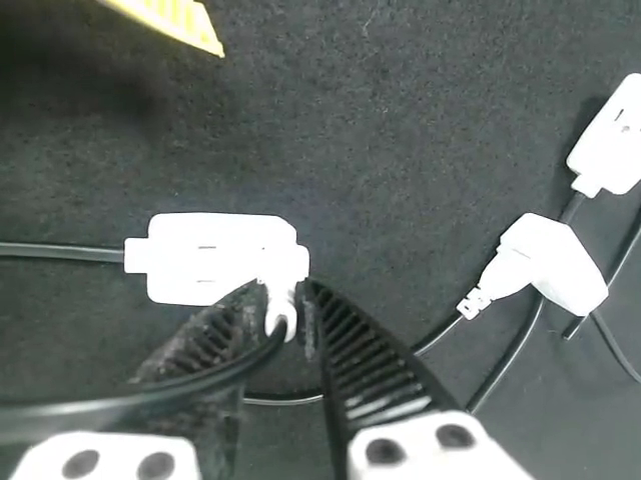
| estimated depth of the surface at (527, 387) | 250 millimeters |
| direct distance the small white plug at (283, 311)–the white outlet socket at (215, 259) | 33 millimeters |
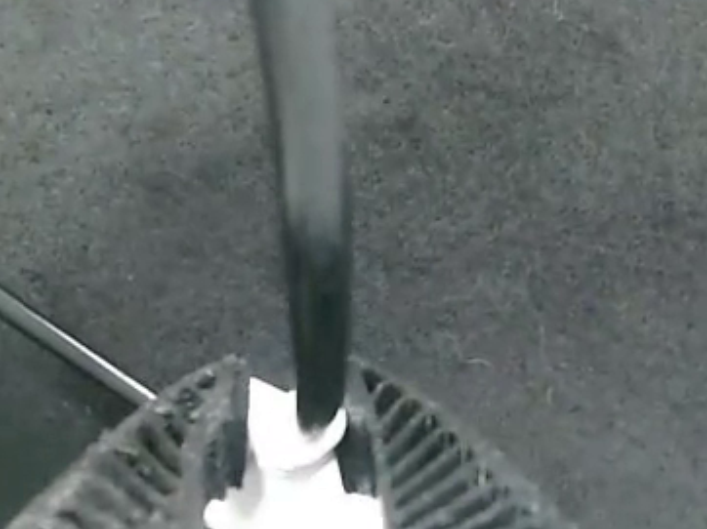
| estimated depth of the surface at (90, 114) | 213 millimeters |
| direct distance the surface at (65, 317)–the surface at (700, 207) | 158 millimeters |
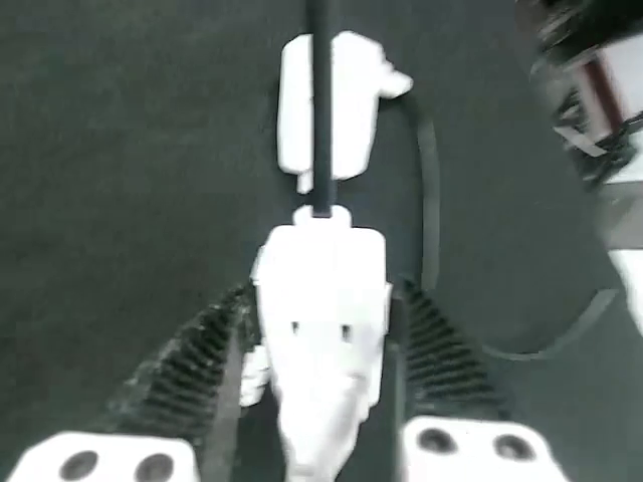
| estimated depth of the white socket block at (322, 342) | 119 millimeters |
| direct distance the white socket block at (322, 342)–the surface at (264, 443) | 81 millimeters |
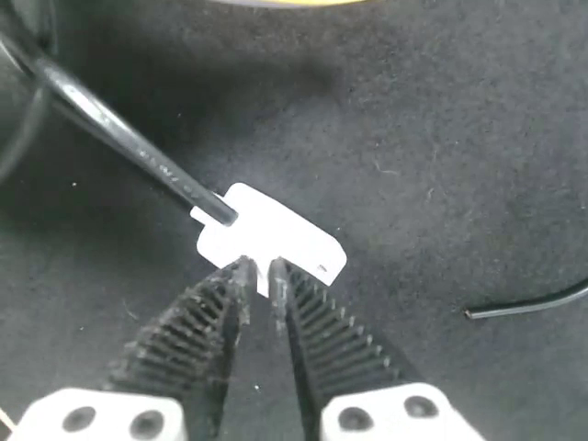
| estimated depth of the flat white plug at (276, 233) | 156 millimeters |
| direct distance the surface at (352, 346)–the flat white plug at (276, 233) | 68 millimeters |
